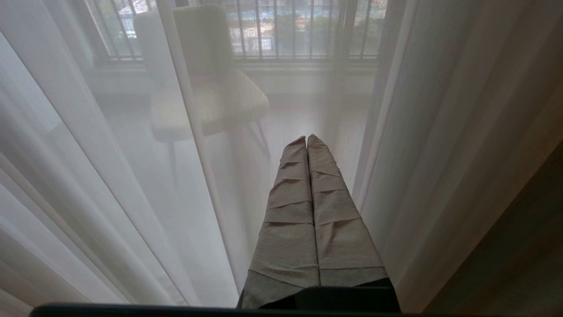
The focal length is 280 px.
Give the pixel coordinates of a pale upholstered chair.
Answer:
(207, 88)

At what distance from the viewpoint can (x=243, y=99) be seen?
559 millimetres

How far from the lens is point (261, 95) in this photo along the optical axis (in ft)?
1.80
